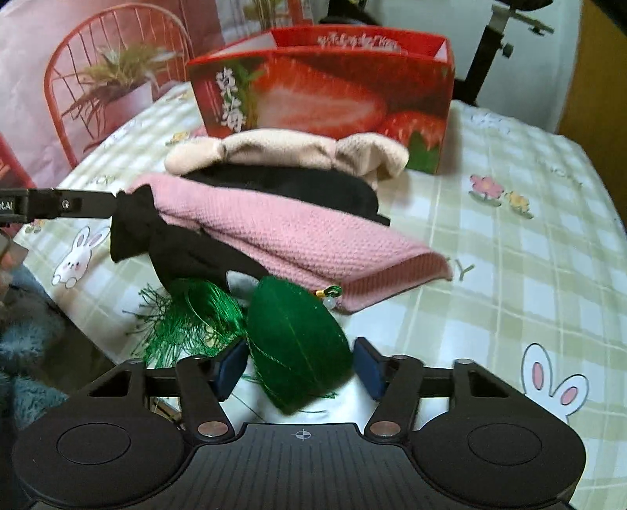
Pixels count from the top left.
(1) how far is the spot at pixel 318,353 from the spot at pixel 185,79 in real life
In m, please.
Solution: Just about 0.835 m.
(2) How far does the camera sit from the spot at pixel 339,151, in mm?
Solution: It's roughly 242 mm from the lens.
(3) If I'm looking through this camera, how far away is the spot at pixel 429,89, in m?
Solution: Estimated at 0.206 m.
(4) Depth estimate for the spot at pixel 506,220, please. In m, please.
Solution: It's roughly 0.231 m from the lens.
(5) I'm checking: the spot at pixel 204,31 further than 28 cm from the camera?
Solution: yes
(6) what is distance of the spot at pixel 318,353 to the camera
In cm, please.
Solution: Maybe 12.9 cm.
